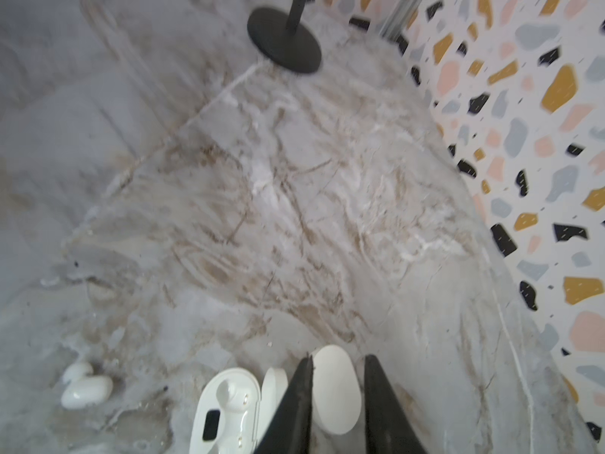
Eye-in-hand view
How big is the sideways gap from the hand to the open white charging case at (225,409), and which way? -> The left/right displacement of the open white charging case at (225,409) relative to the tool tip is 7.4 centimeters left.
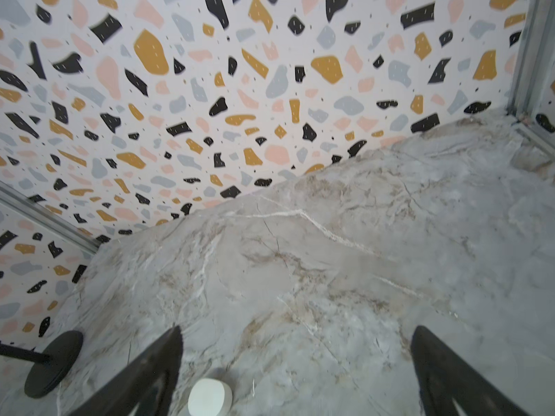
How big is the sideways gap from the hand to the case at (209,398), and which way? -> The left/right displacement of the case at (209,398) relative to the tool tip is 11.3 centimeters left.
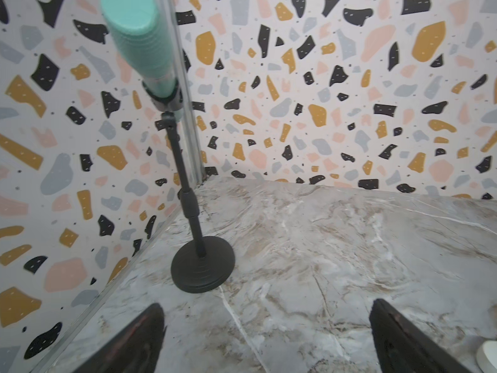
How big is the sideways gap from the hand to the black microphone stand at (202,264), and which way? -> The left/right displacement of the black microphone stand at (202,264) relative to the tool tip is 10.8 centimeters left.
